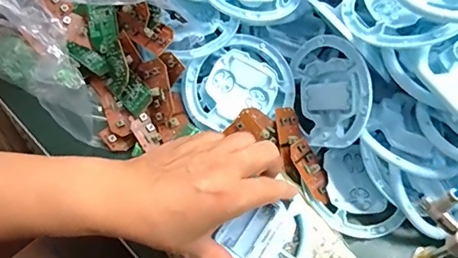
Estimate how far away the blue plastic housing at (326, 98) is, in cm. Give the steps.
Edge pixels: (323, 35), (345, 148)
Real span ≈ 10.5 cm
Span in pixels = √((345 − 323)² + (148 − 35)²) = 115 px
Focal length ≈ 460 px
Depth = focal length × real span ÷ span in pixels = 460 × 10.5 ÷ 115 = 42.0 cm
